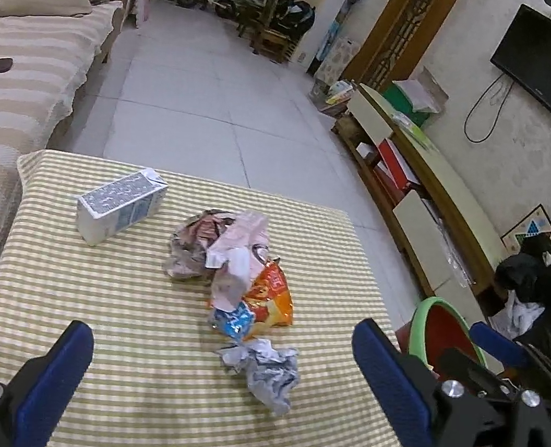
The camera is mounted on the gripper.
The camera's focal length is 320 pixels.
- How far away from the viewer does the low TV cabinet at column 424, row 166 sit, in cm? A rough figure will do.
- Roughly 144 centimetres.
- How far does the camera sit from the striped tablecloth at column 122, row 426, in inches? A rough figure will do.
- 8 inches from the camera.
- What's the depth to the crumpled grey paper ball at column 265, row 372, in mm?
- 274 millimetres or so.
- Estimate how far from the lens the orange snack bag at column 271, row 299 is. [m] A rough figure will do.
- Estimated at 0.32 metres.
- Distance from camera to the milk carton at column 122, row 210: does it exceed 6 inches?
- yes
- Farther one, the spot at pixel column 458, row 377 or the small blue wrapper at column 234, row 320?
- I'd go with the small blue wrapper at column 234, row 320.
